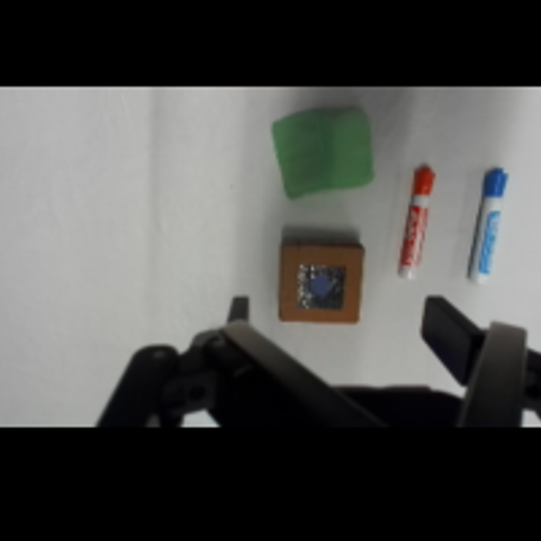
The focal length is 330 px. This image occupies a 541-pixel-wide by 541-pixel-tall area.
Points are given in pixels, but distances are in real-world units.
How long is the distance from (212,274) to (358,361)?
0.219m

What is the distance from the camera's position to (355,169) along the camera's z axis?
340mm

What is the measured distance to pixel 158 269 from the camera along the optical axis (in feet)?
1.350

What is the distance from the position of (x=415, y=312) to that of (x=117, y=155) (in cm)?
40.5

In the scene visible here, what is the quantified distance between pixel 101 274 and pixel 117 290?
0.094 ft

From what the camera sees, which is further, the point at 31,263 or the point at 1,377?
the point at 1,377

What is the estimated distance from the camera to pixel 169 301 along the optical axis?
1.383 ft

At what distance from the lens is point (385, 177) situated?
1.212 feet

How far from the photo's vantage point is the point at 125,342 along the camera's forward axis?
440mm

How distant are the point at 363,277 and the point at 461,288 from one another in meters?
0.118

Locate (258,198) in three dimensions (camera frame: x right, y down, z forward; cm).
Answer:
(-1.4, -8.5, 38.3)

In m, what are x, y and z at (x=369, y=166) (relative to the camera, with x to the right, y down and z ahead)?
(0.107, -0.113, 0.350)

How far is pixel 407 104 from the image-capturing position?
0.350 meters

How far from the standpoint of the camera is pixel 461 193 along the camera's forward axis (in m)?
0.369

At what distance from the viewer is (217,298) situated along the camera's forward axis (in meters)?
0.417

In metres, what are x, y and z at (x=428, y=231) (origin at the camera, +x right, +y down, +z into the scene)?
(0.185, -0.046, 0.381)

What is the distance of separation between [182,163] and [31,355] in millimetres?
339

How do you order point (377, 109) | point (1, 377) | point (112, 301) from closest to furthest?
point (377, 109) → point (112, 301) → point (1, 377)

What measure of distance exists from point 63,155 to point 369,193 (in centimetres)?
36.2

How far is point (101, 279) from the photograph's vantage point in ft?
1.377

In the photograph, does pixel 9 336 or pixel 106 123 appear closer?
pixel 106 123

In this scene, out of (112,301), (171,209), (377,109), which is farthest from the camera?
(112,301)

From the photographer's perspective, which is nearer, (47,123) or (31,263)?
(47,123)
